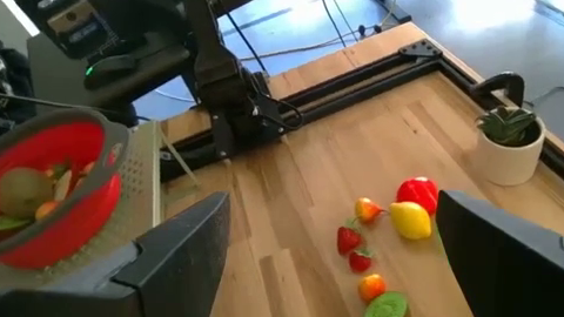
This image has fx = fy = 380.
Could you estimate how far the small potted plant is from the camera, in centimetres? Roughly is fine.
around 46 cm
Give an estimate of the overall length of the small potted plant. In centimetres, please. Roughly is fine.
around 10 cm
How far back from the lens is the strawberry at 361,260, in centimetres? Roughly is fine.
around 46 cm
Straight-line distance, the small potted plant at 512,130 to the fruit at 410,218, in centimetres? Roughly is fine.
around 16 cm
